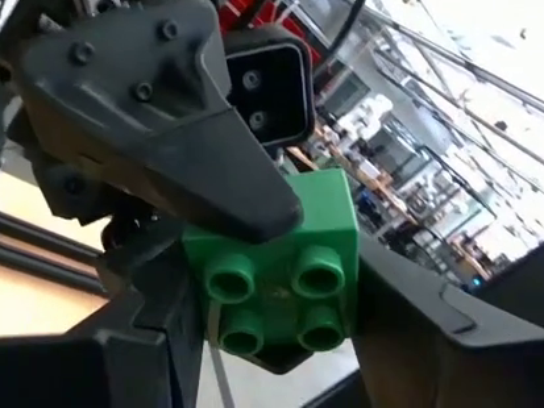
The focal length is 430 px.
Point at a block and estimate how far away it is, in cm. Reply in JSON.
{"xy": [277, 269], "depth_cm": 8.1}
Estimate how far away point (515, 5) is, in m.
3.889
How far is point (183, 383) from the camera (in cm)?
7.3
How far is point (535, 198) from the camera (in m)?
4.345
